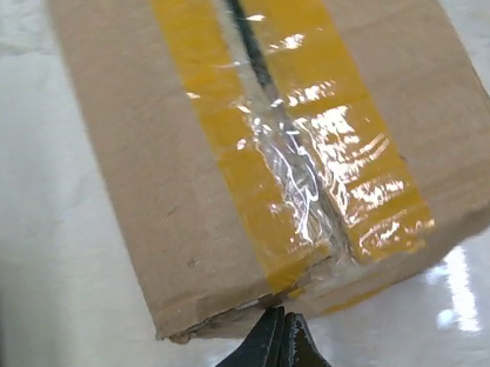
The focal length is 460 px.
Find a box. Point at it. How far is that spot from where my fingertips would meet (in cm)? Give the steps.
Where the fingertips would meet: pixel (285, 322), depth ≈ 14.8 cm
Box: pixel (299, 135), depth ≈ 12.2 cm
Ahead = object depth − fingertip depth = 12.2 − 14.8 = -2.6 cm
Right of the fingertips ≈ 0.5 cm
Down from the fingertips ≈ -5.4 cm
Total distance = √(ahead² + right² + down²) = √((-2.6)² + 0.5² + (-5.4)²) = 6.0 cm
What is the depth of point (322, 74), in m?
0.13
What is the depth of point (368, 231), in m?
0.12
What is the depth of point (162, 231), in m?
0.12
